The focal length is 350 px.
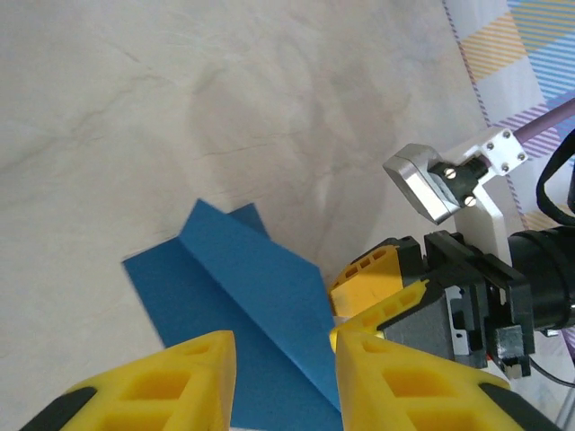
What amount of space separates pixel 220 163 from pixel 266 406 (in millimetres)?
155

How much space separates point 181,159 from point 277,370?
14.5cm

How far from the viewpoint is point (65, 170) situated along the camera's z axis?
0.581 ft

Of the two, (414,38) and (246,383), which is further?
(414,38)

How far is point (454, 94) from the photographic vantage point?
548mm

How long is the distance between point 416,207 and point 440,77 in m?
0.420

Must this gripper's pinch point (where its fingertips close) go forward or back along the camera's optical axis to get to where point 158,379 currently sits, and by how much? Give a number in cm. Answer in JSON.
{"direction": "back", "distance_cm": 2.1}

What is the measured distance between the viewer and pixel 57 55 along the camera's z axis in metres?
0.190

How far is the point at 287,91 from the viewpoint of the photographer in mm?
301

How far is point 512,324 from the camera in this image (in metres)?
0.170

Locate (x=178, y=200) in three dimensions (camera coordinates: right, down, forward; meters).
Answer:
(-0.062, -0.010, 0.211)

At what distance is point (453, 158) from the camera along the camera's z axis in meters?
0.181

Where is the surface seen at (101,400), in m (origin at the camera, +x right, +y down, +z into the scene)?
(-0.031, 0.032, 0.060)

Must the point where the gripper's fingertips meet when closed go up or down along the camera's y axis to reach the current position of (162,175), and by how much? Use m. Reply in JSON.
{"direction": "up", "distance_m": 0.060}

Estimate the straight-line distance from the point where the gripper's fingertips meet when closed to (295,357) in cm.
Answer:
13.6

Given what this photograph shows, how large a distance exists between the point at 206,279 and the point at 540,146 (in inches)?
26.05

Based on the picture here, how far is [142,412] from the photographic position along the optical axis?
5.8 cm

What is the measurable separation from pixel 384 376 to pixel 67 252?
0.522 ft

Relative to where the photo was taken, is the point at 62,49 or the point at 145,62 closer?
the point at 62,49

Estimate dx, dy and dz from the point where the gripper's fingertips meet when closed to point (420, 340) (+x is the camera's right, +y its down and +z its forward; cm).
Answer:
(6.8, 2.6, 8.1)

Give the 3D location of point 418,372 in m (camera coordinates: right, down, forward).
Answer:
(0.028, 0.032, 0.071)

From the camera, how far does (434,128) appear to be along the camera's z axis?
1.527 feet

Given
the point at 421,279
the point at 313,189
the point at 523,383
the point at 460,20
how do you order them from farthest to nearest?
the point at 460,20
the point at 523,383
the point at 313,189
the point at 421,279

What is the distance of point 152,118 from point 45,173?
6.9cm

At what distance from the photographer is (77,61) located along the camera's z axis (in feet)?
0.642

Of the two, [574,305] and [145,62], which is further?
[145,62]

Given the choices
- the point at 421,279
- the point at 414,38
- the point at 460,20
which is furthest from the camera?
the point at 460,20
